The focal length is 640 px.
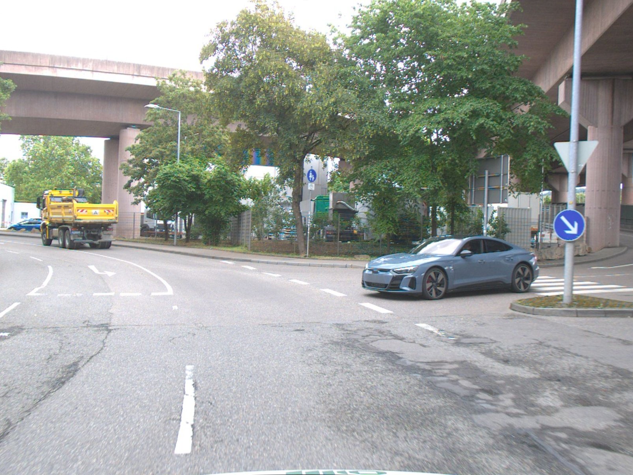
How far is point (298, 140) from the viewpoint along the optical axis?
30797mm

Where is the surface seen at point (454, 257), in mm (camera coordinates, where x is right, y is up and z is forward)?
(3211, -433, 14906)

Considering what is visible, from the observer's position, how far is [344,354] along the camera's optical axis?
8053mm

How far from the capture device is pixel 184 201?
1516 inches

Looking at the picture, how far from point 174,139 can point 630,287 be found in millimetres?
36427

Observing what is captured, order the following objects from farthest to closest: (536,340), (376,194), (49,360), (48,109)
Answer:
(48,109) → (376,194) → (536,340) → (49,360)

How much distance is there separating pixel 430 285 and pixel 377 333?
16.6 ft

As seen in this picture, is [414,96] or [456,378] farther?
[414,96]

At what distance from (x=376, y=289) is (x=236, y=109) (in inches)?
695

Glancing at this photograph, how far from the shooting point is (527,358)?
7.89m

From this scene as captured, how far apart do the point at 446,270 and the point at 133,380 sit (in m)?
9.47

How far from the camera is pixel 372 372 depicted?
23.1 ft

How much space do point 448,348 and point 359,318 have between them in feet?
10.4

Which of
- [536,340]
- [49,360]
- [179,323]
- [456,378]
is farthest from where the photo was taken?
[179,323]

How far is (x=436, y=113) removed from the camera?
29033 millimetres

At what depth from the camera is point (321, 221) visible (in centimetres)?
3598

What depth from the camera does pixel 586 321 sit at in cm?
1104

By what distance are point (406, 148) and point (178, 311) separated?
19656mm

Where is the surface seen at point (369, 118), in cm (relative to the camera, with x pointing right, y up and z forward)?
(241, 519, 2922)

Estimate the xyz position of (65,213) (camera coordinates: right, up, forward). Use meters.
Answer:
(-14.62, 1.35, 36.95)

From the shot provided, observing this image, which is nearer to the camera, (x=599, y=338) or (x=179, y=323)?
(x=599, y=338)

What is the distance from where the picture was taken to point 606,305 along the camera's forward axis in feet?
39.3

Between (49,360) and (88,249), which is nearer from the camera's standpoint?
(49,360)
